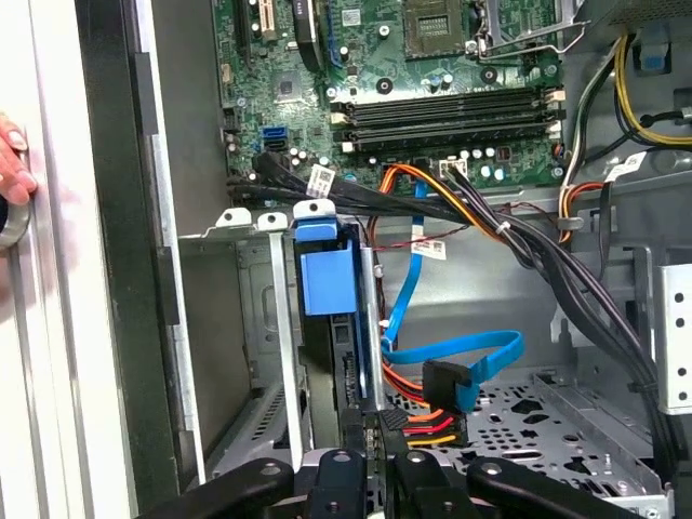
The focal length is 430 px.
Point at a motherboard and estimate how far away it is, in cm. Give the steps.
Position in the image: (354, 87)
Edges: (221, 94), (562, 94)
Size in pixels = 562 - 221 = 341 px
True size ≈ 24.4 cm
Depth = focal length * true size / size in pixels = 430 * 24.4 / 341 = 30.8 cm
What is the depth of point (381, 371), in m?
0.195
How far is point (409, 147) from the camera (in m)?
0.311
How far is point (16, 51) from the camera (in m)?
0.345
